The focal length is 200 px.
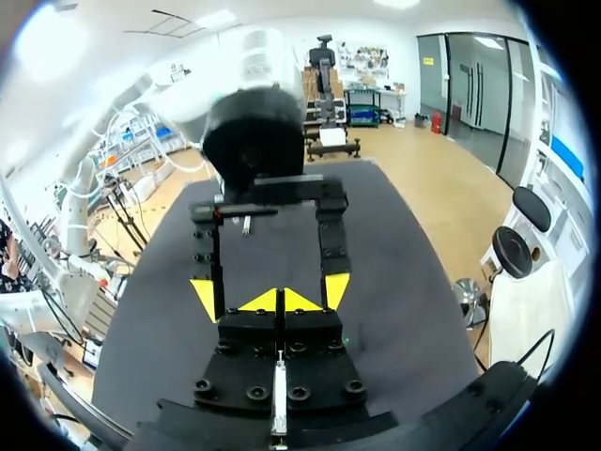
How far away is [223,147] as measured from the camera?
0.117 meters

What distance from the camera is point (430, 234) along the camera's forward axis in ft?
4.093

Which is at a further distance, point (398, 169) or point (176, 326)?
point (398, 169)

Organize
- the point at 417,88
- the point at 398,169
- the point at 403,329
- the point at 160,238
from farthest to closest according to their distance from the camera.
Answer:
the point at 417,88 → the point at 398,169 → the point at 160,238 → the point at 403,329

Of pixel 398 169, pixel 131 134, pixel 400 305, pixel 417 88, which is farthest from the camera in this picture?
pixel 417 88

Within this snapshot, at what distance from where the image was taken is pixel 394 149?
7.891 ft

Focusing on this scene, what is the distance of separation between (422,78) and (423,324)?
16.473ft

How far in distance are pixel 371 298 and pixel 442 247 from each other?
1.340 metres

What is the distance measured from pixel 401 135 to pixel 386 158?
3.815 feet

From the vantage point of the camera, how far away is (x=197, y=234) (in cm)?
16.1

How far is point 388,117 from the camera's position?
127.92 inches

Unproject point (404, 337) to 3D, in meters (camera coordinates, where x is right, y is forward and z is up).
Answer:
(0.163, 0.207, -0.167)

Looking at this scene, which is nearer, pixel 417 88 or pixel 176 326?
pixel 176 326

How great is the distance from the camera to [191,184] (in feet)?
2.164

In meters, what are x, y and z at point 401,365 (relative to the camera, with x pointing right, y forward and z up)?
(0.151, 0.178, -0.194)

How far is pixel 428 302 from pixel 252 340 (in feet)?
0.990

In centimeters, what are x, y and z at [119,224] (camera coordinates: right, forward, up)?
(-240.5, 207.2, -6.8)

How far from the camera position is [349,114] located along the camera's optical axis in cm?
312.5

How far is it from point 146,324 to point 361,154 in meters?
2.653

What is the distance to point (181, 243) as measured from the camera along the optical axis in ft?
1.406

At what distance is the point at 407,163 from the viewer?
6.879 feet

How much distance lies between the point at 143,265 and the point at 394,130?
4001 mm

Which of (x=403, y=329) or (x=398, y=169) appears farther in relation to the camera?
(x=398, y=169)
